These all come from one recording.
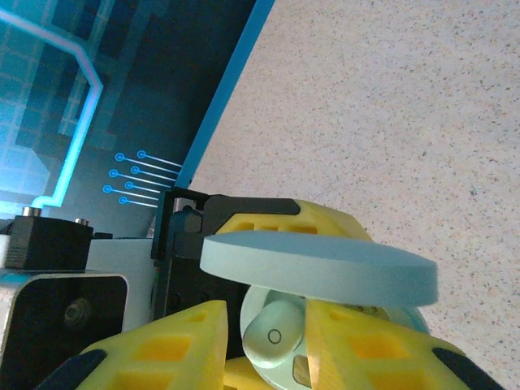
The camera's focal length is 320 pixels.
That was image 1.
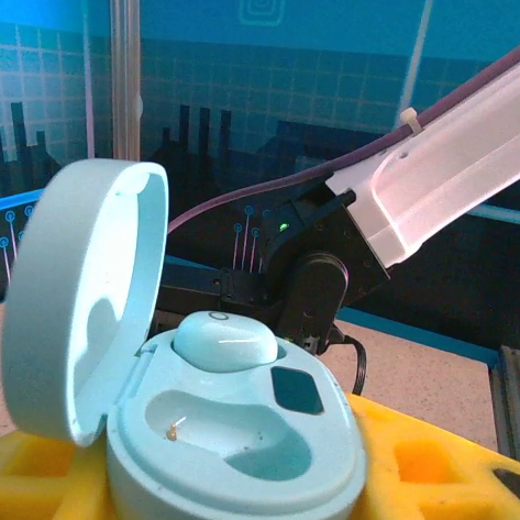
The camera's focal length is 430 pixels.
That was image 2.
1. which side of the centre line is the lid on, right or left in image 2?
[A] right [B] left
[B]
